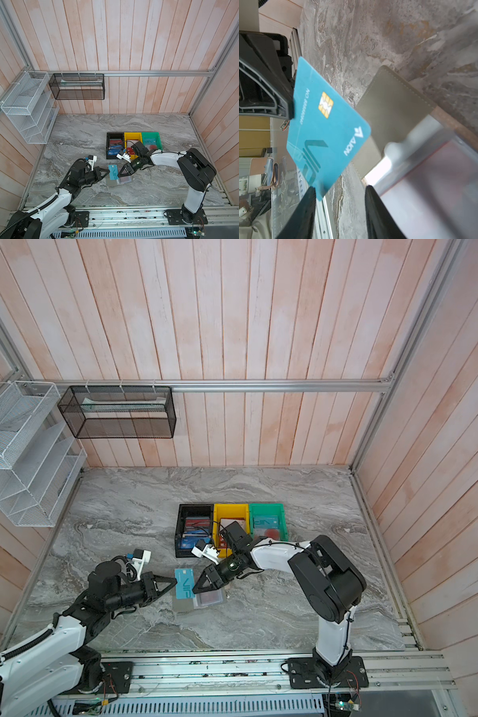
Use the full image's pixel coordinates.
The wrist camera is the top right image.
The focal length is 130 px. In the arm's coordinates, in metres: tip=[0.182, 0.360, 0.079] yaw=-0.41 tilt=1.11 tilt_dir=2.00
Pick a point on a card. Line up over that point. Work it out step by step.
Card: at (328, 128)
Where the gripper would land: (385, 180)
Gap right in the image ≈ 0.021 m (measured parallel to the ground, though from here the point appears left of the landing spot)
Gap up in the image ≈ 0.041 m
Image right, in the arm's axes = (cos(yaw), sin(yaw)) = (cos(-0.41), sin(-0.41)) = (0.917, -0.399)
Image up, in the arm's axes = (-sin(yaw), cos(yaw)) = (0.399, 0.917)
Move = gap right × image right + gap up × image up = 0.021 × (0.917, -0.399) + 0.041 × (0.399, 0.917) = (0.036, 0.029) m
Target = tip + move = (0.182, 0.360) + (0.036, 0.029) = (0.218, 0.389) m
Length of the move = √(0.036² + 0.029²) = 0.046 m
Lined up to begin with (within 0.02 m)? 0.046 ≥ 0.02, so no
